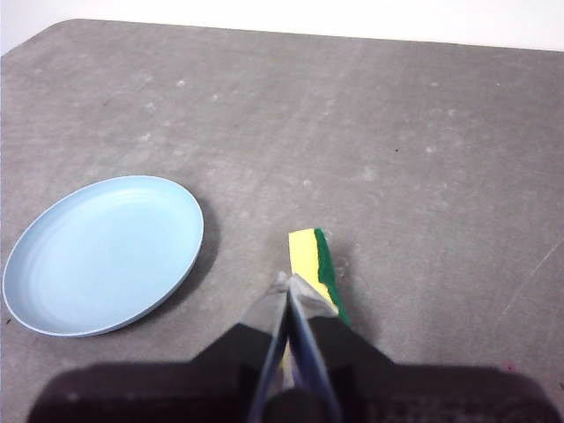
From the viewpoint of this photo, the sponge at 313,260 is 32.4 cm away.
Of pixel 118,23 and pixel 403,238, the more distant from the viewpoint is pixel 118,23.
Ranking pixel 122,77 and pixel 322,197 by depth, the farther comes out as pixel 122,77.
